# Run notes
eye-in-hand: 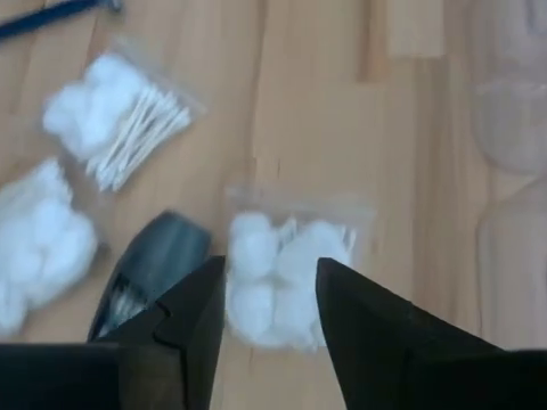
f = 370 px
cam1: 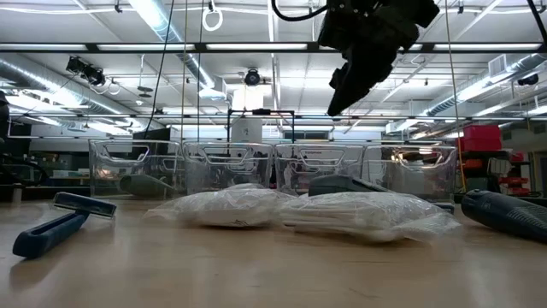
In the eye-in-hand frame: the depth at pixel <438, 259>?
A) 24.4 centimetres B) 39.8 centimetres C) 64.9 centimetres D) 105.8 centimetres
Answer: A
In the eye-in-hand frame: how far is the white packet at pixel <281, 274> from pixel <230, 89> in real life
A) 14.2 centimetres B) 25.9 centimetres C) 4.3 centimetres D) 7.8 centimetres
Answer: A
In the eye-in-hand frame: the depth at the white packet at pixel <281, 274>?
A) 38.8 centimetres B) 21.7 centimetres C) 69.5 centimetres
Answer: B
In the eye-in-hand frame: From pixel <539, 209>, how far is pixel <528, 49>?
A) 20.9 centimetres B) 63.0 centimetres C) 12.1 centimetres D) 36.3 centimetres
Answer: C
